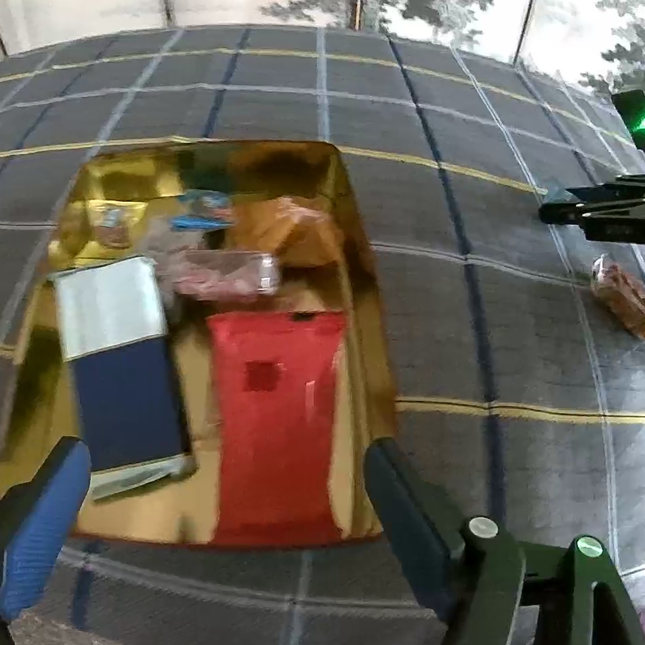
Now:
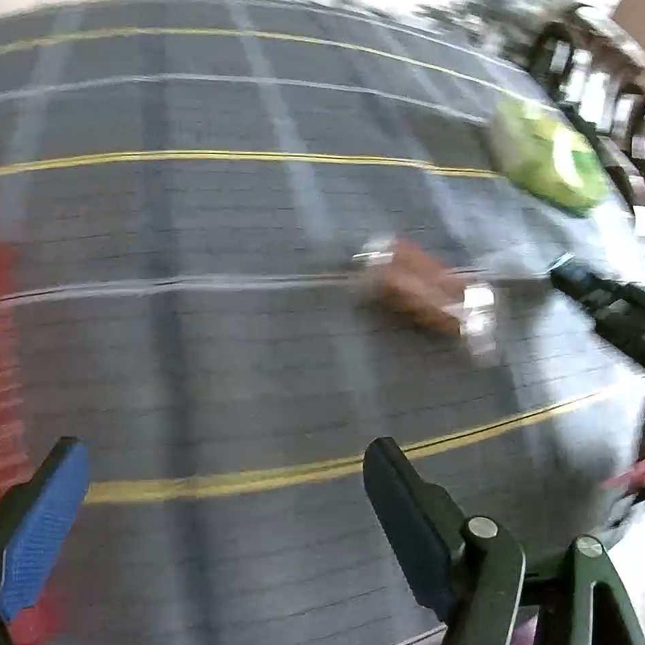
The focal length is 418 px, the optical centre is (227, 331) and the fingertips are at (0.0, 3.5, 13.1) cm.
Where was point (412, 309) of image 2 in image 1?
[628, 314]
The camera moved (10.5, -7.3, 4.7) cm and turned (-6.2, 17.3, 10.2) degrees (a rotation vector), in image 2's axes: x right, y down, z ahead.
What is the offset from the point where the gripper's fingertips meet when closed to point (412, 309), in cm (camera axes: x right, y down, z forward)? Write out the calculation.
Match in image 1: (628, 314)
Lens distortion: too large to triangulate
Depth ≈ 23.2 cm
Right of the camera ≈ 11.1 cm
Down from the camera ≈ -1.3 cm
From the fingertips = (right, down, depth) - fingertips = (11.1, -1.3, 23.2) - (0.0, 3.5, 13.1) = (11.1, -4.8, 10.1) cm
Would closing now pinch that exact spot? no
